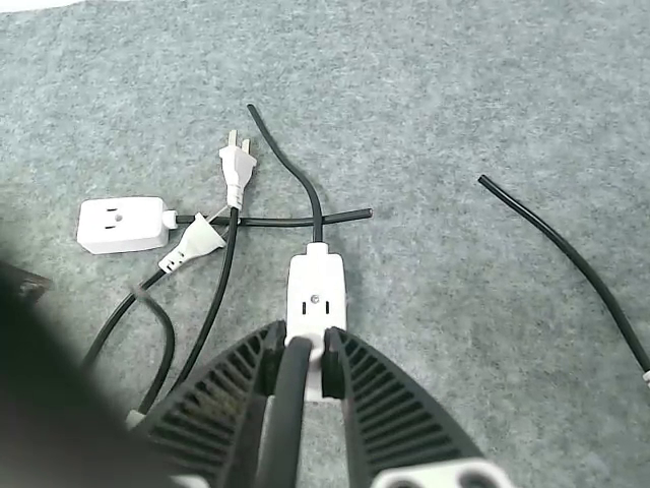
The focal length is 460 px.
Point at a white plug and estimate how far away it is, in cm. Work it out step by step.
Location: (134, 223)
Endpoints: (78, 228), (175, 221)
Size in pixels = √((175 − 78)² + (228 − 221)²) = 97 px
Physical size ≈ 5.6 cm
Depth = focal length × physical size / size in pixels = 460 × 5.6 / 97 = 26.6 cm
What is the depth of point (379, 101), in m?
0.304
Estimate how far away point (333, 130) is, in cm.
30.2
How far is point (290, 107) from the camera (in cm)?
31.6
